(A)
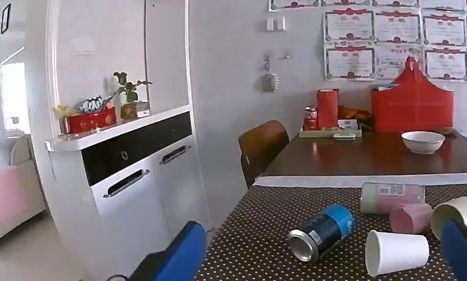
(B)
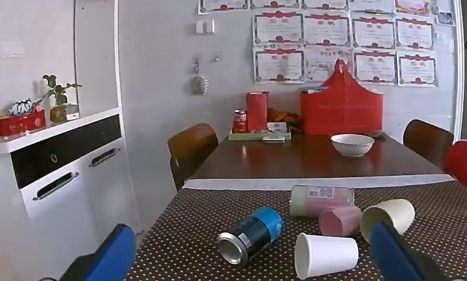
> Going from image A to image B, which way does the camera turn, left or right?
right
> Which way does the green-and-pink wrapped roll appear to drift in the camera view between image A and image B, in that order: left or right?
left
